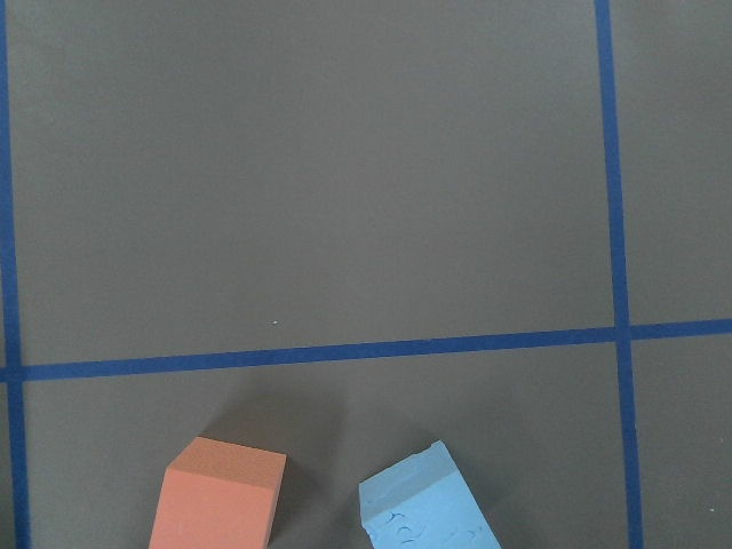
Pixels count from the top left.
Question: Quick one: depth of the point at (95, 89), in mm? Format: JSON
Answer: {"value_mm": 344}

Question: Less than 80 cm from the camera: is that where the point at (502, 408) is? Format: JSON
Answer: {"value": true}

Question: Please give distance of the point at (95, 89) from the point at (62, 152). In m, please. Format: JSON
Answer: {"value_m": 0.046}

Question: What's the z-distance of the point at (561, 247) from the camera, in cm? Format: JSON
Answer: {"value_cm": 35.7}

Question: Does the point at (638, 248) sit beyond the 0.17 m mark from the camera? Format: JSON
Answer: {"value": true}

